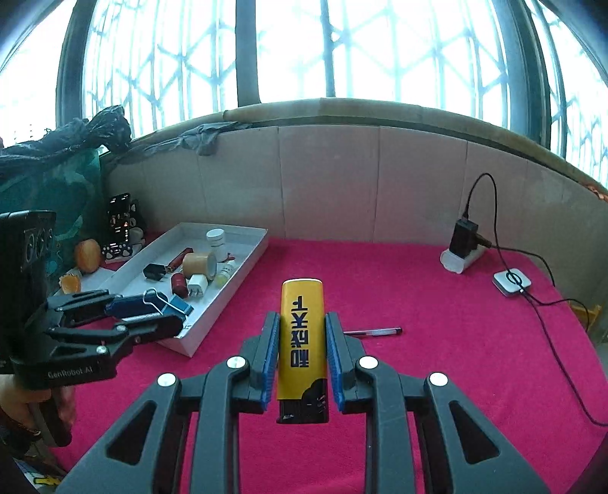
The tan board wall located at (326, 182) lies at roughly 45 centimetres from the camera.
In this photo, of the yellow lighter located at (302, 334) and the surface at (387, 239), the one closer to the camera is the yellow lighter located at (302, 334).
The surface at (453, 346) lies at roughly 25 centimetres from the camera.
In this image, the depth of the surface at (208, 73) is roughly 53 centimetres.
